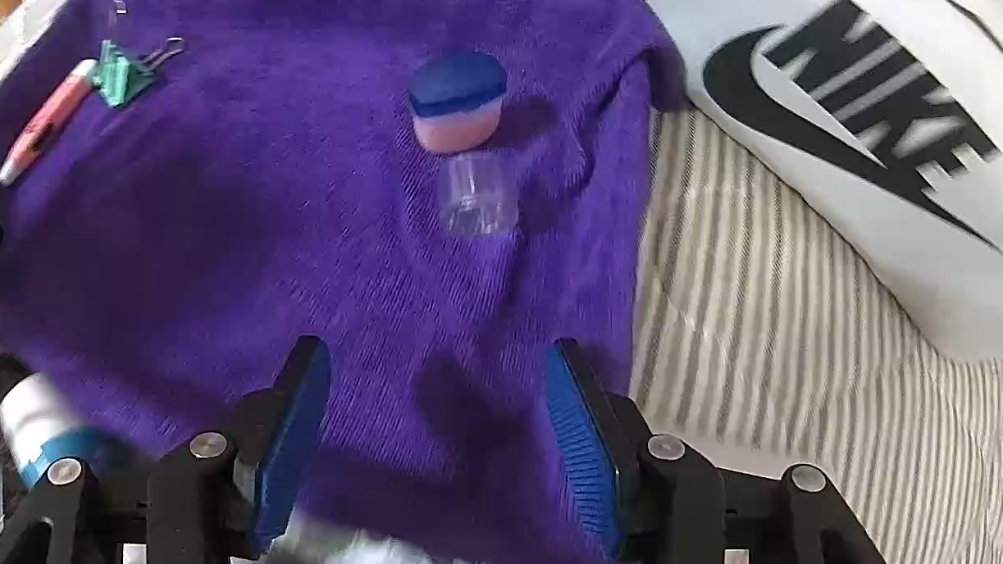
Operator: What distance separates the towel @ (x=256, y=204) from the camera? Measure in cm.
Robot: 18.9 centimetres
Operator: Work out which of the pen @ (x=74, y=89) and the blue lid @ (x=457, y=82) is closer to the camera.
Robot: the blue lid
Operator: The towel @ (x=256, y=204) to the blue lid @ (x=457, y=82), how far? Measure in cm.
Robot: 9.0 centimetres
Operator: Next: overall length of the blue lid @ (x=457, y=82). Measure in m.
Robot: 0.035 metres
